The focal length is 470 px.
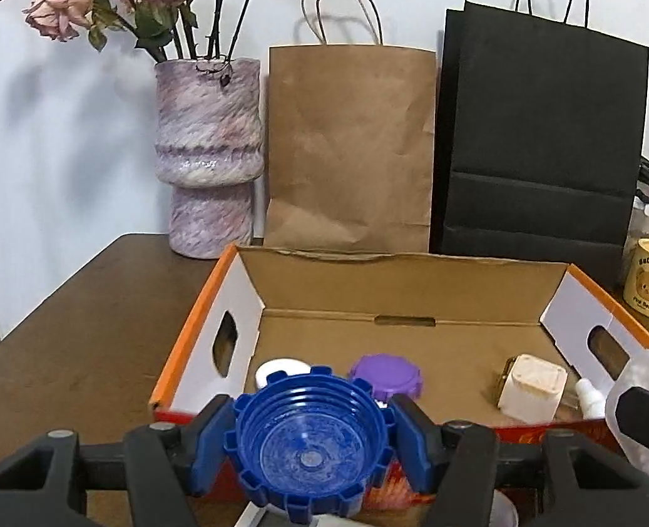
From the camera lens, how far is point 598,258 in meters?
0.523

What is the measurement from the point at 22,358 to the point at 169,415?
234 millimetres

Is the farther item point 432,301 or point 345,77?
point 345,77

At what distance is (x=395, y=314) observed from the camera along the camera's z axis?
43.6cm

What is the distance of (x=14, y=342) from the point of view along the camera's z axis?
358mm

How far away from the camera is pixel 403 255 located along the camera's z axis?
1.356ft

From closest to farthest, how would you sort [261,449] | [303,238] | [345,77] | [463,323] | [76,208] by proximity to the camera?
1. [261,449]
2. [463,323]
3. [345,77]
4. [303,238]
5. [76,208]

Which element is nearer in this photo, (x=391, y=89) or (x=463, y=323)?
(x=463, y=323)

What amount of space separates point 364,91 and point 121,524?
496 mm

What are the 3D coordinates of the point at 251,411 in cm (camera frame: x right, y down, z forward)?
(-2.3, 4.6, 14.1)

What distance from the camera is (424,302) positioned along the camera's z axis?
43.1 cm

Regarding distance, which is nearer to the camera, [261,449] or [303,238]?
[261,449]

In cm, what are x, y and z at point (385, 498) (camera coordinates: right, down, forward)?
(3.3, 12.4, 22.4)

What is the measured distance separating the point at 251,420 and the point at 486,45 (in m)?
0.475

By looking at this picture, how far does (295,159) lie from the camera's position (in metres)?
0.567

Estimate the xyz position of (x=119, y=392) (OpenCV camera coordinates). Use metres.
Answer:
(-0.153, 0.095, 0.315)

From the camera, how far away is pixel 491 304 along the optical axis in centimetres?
43.0

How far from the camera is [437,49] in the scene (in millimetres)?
551

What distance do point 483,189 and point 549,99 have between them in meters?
0.136

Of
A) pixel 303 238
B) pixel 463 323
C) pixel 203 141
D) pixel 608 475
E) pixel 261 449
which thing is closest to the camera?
pixel 608 475

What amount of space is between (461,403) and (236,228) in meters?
0.348

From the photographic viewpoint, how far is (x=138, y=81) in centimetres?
58.6

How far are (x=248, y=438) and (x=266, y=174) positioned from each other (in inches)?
20.59
